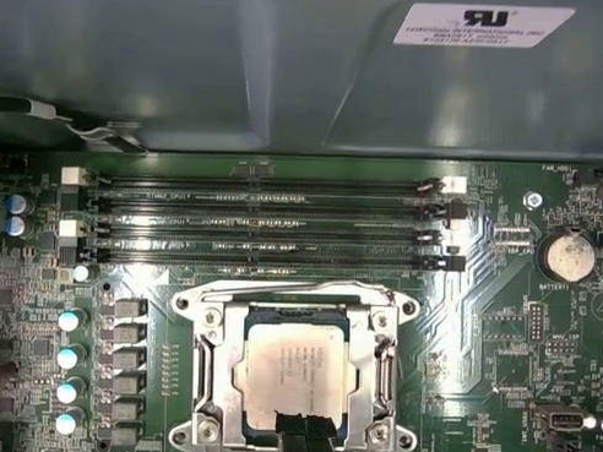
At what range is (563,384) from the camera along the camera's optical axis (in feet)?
0.687

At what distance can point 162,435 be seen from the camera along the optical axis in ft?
0.642

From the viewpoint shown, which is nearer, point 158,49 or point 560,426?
point 158,49

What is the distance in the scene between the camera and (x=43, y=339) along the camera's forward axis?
0.194m

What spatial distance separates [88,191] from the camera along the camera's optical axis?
190 millimetres

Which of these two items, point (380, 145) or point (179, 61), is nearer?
point (179, 61)

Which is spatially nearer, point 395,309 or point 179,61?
point 179,61

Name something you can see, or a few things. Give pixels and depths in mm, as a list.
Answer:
- round coin battery [566,257]: 206 mm
- cpu [294,370]: 193 mm
- green motherboard [496,319]: 209 mm
- metal-framed socket [205,372]: 194 mm

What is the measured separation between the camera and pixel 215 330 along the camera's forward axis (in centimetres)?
19.6

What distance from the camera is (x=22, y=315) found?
0.640 ft

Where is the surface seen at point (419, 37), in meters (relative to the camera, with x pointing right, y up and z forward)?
(0.025, 0.039, 0.105)

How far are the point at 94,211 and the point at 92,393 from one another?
76 mm

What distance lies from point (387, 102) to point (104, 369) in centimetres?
15.2

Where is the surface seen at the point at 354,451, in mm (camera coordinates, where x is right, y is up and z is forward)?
(22, -93, 196)

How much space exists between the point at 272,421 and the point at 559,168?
0.162 meters

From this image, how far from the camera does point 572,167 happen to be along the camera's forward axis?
0.215 meters

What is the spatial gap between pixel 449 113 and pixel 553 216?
3.55 inches

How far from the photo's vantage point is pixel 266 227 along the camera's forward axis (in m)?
0.203
